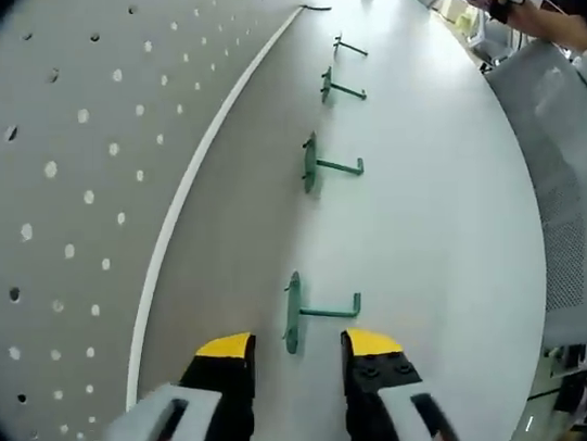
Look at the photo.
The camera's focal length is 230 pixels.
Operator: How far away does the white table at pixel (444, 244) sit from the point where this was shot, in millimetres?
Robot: about 137 millimetres
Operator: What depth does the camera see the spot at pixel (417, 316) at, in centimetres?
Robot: about 12 centimetres
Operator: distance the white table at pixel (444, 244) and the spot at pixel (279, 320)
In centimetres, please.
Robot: about 12 centimetres
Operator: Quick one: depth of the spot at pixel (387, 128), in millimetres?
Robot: about 175 millimetres
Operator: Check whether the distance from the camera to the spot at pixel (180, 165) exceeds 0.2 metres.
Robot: no
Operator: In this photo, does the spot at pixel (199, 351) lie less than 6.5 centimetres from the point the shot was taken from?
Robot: no
